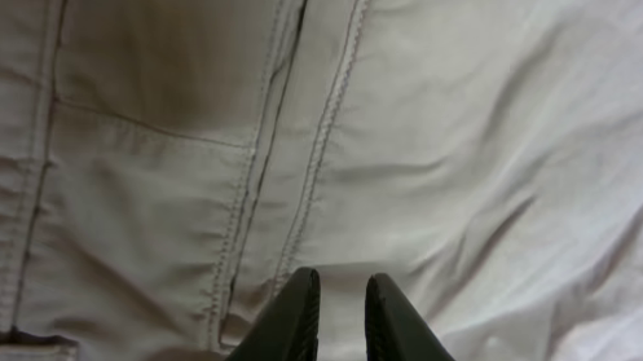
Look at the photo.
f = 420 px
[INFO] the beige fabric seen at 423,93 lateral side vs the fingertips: right
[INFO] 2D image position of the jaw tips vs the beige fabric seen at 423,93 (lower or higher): lower
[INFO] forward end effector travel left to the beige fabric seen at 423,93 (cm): 6
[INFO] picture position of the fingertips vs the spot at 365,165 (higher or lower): lower
